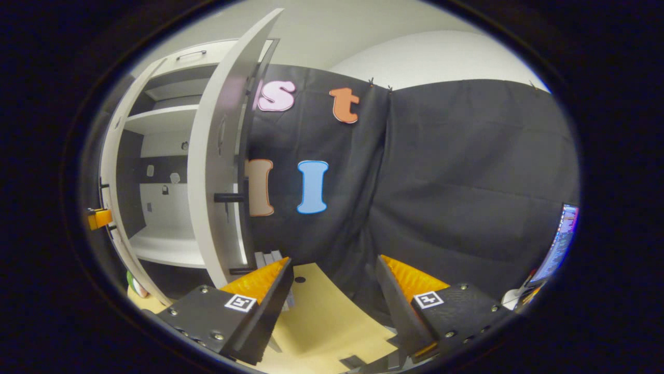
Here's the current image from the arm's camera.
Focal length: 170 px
the bench at <321, 317> or the point at <330, 286> nearer camera: The bench at <321, 317>
the point at <290, 127> vs the point at <381, 76> closest: The point at <290, 127>
direct distance the bench at <321, 317>–the point at <393, 94>: 150.6 cm
the point at <393, 94> depth: 94.3 cm
depth reading for the point at <312, 197>: 90.4 cm
